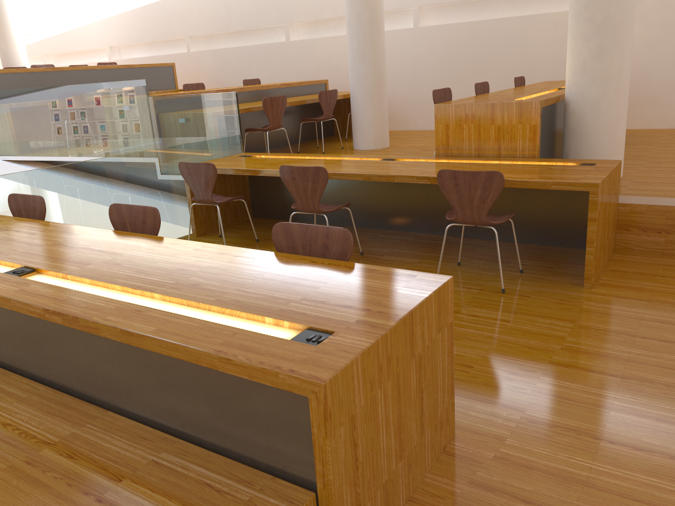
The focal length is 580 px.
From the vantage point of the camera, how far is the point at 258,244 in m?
4.63

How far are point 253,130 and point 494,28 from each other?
11.7 feet

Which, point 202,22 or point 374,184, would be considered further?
point 202,22

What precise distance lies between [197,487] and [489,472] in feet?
3.10

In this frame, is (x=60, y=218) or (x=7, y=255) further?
(x=60, y=218)

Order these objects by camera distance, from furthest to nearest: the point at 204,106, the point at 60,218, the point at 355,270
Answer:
the point at 204,106 > the point at 60,218 > the point at 355,270

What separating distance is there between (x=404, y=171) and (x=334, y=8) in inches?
221

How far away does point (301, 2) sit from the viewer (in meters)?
8.80

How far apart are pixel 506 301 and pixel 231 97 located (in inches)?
129

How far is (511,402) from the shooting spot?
2.26 metres

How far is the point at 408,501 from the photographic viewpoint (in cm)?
179

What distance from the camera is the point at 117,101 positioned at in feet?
19.7

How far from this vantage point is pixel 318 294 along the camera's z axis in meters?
1.83

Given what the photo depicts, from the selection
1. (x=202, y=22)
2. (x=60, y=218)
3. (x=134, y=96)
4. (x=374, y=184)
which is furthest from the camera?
(x=202, y=22)

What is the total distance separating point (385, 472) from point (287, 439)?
13.7 inches

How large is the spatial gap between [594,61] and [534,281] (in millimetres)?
1702

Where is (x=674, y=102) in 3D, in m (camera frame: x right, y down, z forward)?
(3.80, -1.70, 6.59)

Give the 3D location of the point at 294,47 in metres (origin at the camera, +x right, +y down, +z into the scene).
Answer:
(-0.67, -3.20, 9.09)

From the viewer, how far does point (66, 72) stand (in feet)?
26.3

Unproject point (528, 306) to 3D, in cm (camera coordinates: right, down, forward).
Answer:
(102, 29, 311)

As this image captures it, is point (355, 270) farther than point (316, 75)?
No

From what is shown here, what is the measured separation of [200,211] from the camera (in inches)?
195

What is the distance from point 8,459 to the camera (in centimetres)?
164
